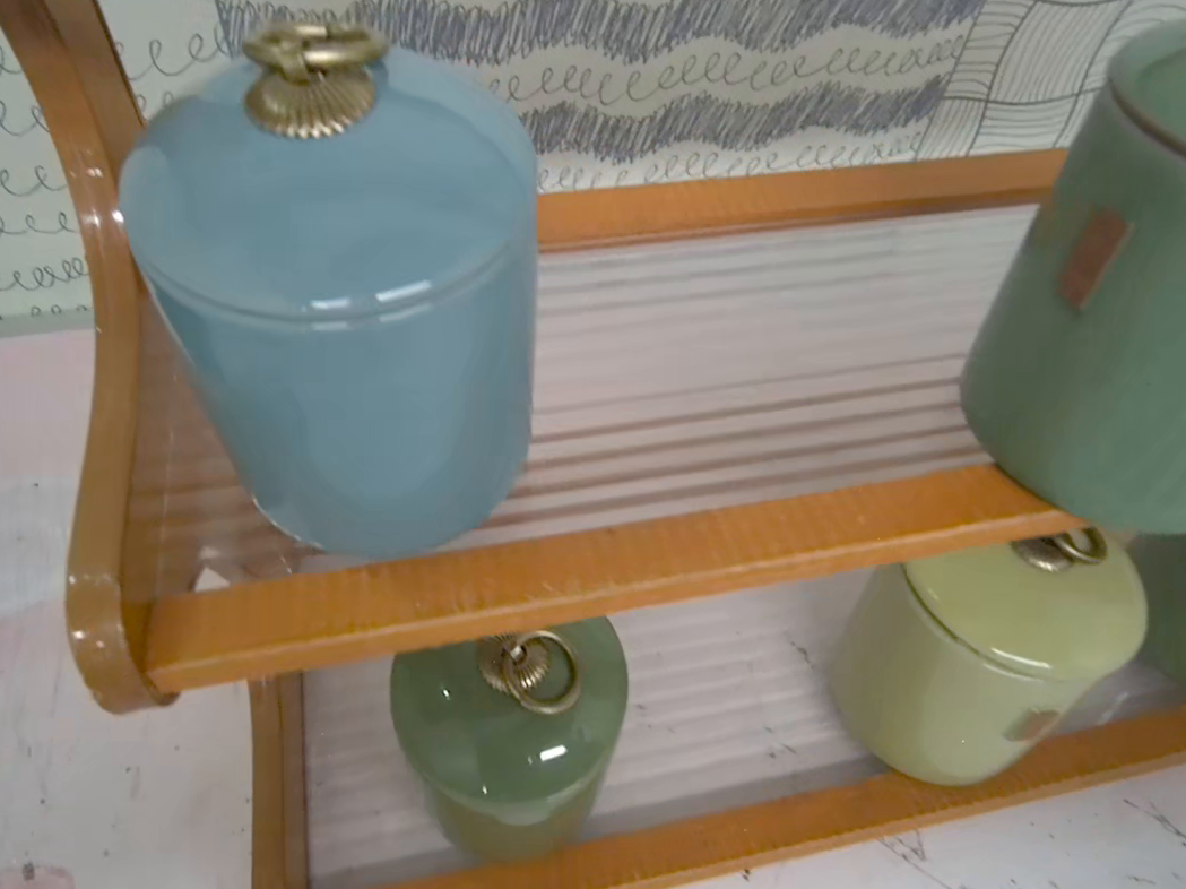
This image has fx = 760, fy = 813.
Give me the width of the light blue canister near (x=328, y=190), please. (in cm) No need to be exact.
7 centimeters
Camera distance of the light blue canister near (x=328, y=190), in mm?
124 millimeters
